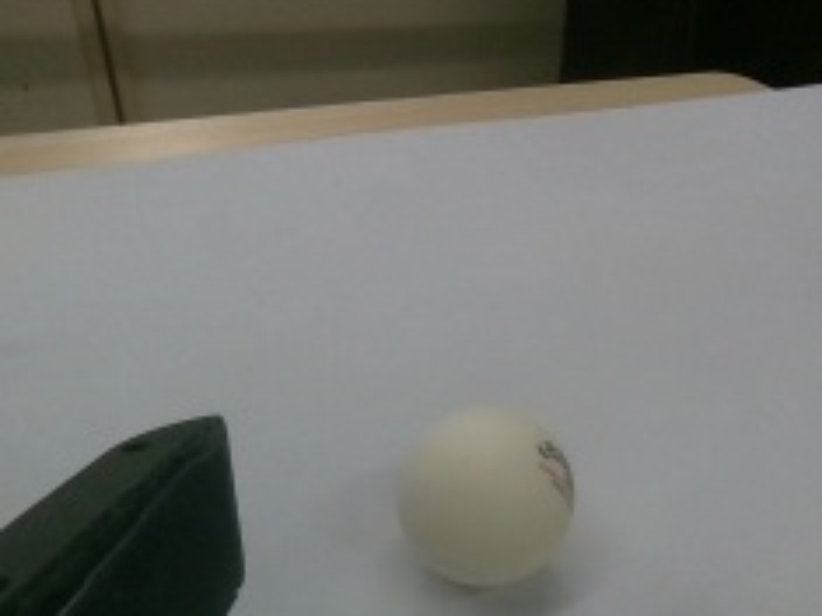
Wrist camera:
depth at the white ball at pixel 487,477 (inches): 6
